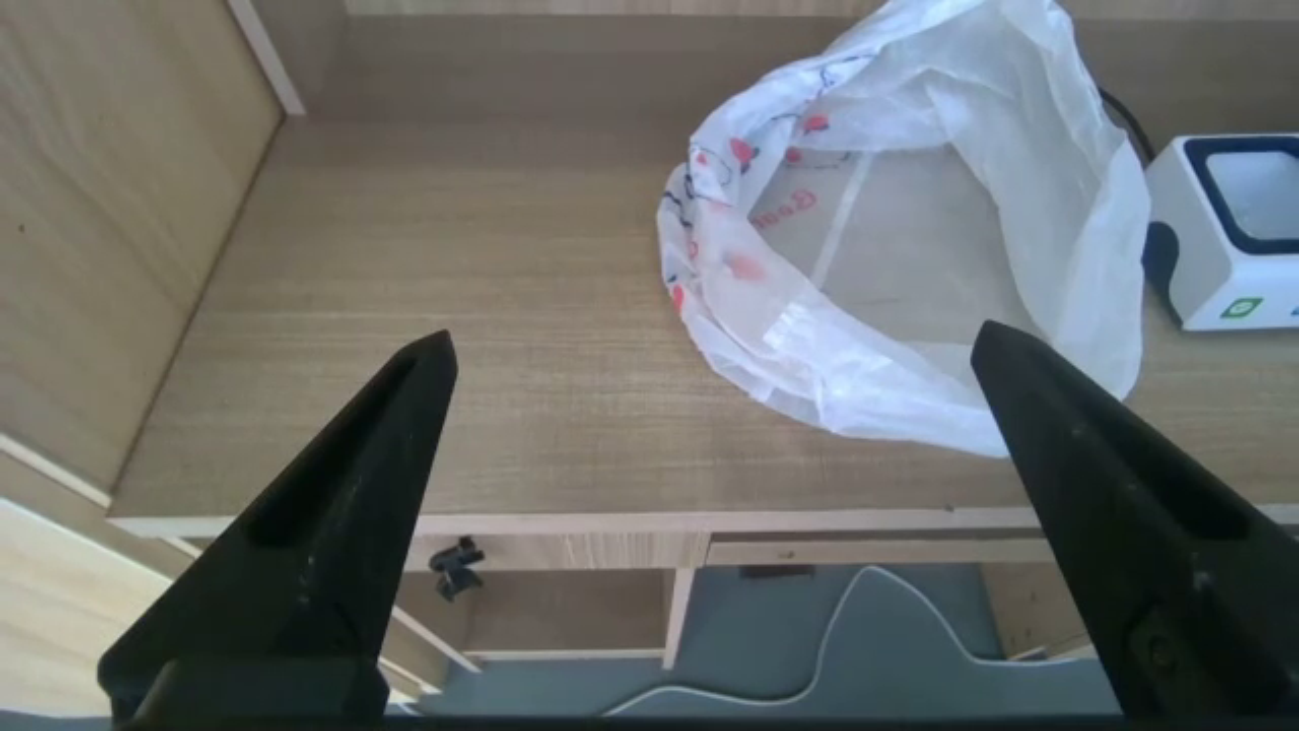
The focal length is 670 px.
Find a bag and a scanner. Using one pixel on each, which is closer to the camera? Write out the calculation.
Bag: pixel (892, 224), depth ≈ 44.9 cm
Scanner: pixel (1228, 204), depth ≈ 39.3 cm
Compare the depths: 39.3 < 44.9
Closer to the camera: scanner
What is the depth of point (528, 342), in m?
0.390
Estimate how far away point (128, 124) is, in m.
0.340
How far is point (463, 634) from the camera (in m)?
0.815
